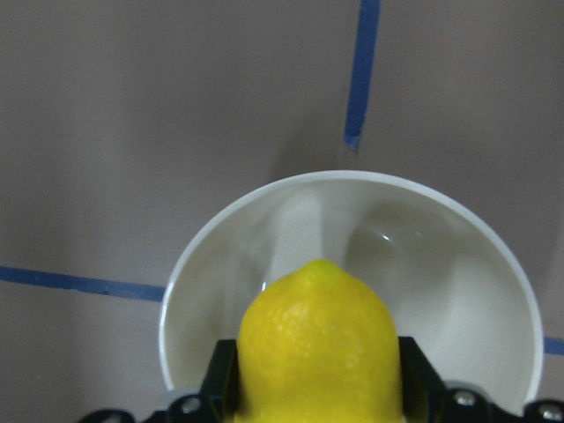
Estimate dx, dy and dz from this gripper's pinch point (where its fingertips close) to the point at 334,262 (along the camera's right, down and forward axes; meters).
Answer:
(0.016, -0.029, 0.068)

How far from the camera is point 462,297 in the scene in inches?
8.13

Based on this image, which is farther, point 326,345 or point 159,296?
point 159,296

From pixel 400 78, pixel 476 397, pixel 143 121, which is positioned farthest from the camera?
pixel 143 121

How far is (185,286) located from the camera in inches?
6.88

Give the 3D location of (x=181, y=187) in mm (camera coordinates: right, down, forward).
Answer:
(-58, -14, 232)

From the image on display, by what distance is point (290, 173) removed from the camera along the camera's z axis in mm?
221

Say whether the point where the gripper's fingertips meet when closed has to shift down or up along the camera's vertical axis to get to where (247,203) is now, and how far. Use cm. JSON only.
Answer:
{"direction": "up", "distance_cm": 6.1}

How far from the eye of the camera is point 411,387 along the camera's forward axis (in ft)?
0.433

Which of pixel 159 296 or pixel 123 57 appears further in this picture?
pixel 159 296

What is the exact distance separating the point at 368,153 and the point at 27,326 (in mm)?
244

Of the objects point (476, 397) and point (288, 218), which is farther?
point (288, 218)

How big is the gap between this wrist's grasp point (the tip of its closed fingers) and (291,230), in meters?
0.077

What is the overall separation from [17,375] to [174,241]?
0.157 meters

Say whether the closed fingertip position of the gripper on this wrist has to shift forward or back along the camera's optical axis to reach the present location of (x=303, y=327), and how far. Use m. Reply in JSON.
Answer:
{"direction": "back", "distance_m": 0.024}

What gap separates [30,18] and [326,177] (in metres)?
0.190

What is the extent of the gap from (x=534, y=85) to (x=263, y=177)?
0.460 ft

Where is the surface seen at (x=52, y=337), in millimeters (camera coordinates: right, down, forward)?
(-151, 83, 267)

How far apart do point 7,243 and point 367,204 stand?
0.731 feet

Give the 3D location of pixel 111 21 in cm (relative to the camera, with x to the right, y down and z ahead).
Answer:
(-9.2, -10.1, 21.8)

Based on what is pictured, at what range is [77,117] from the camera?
232mm

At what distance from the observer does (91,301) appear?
10.11 inches

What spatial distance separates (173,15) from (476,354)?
223 millimetres

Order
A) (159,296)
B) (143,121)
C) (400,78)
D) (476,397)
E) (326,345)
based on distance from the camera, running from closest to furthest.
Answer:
1. (476,397)
2. (326,345)
3. (400,78)
4. (143,121)
5. (159,296)

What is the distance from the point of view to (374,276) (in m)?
0.226

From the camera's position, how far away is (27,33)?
0.226m

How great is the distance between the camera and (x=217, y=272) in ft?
0.652
